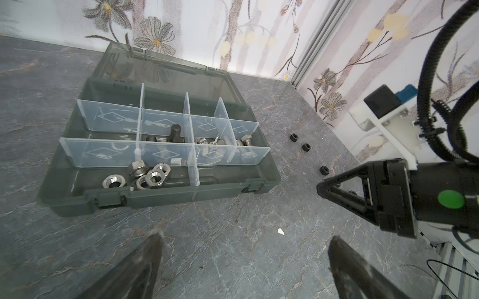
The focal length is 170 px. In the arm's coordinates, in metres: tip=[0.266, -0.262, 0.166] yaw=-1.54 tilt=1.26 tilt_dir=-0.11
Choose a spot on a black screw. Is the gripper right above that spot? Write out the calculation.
Black screw: at (175, 132)
Where the gripper would land: (190, 284)
Offset right in the picture ≈ -0.071 m
Offset up in the picture ≈ 0.183 m
Picture right, in the arm's axes = (cos(yaw), sin(yaw)) = (cos(-1.54), sin(-1.54)) = (0.031, -1.000)
Picture up, in the arm's axes = (-sin(yaw), cos(yaw)) = (1.000, 0.031)
Move = offset right · picture right + offset up · picture up = -0.071 · (0.031, -1.000) + 0.183 · (1.000, 0.031) = (0.181, 0.077) m
New position = tip + move = (0.266, -0.262) + (0.181, 0.077) = (0.447, -0.185) m
Length of the move = √(0.181² + 0.077²) = 0.197 m
Lined up (within 0.02 m)? 0.197 ≥ 0.02, so no
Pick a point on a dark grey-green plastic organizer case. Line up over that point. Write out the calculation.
Dark grey-green plastic organizer case: at (147, 90)
Where the gripper would land: (190, 284)
Offset right in the picture ≈ -0.140 m
Offset up in the picture ≈ 0.252 m
Picture right, in the arm's axes = (cos(yaw), sin(yaw)) = (cos(-1.54), sin(-1.54)) = (0.031, -1.000)
Picture up, in the arm's axes = (-sin(yaw), cos(yaw)) = (1.000, 0.031)
Move = offset right · picture right + offset up · picture up = -0.140 · (0.031, -1.000) + 0.252 · (1.000, 0.031) = (0.248, 0.148) m
New position = tip + move = (0.266, -0.262) + (0.248, 0.148) = (0.514, -0.114) m
Length of the move = √(0.248² + 0.148²) = 0.289 m
Lined up before moving (within 0.02 m)? 0.289 ≥ 0.02, so no
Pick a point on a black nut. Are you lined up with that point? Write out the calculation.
Black nut: at (323, 169)
Where the gripper would land: (190, 284)
Offset right in the picture ≈ 0.285 m
Offset up in the picture ≈ 0.229 m
Picture right, in the arm's axes = (cos(yaw), sin(yaw)) = (cos(-1.54), sin(-1.54)) = (0.031, -1.000)
Picture up, in the arm's axes = (-sin(yaw), cos(yaw)) = (1.000, 0.031)
Move = offset right · picture right + offset up · picture up = 0.285 · (0.031, -1.000) + 0.229 · (1.000, 0.031) = (0.238, -0.278) m
New position = tip + move = (0.266, -0.262) + (0.238, -0.278) = (0.504, -0.540) m
Length of the move = √(0.238² + (-0.278)²) = 0.366 m
Lined up (within 0.02 m)? 0.366 ≥ 0.02, so no
